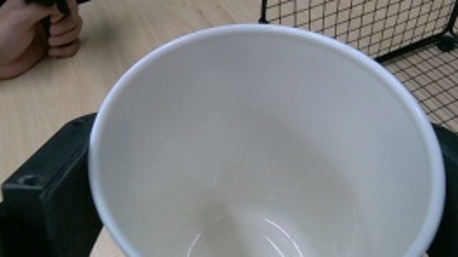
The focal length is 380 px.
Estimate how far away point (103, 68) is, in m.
0.421
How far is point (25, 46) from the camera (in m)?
0.402
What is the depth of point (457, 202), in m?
0.068
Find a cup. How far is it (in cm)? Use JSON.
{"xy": [266, 176], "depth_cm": 11.8}
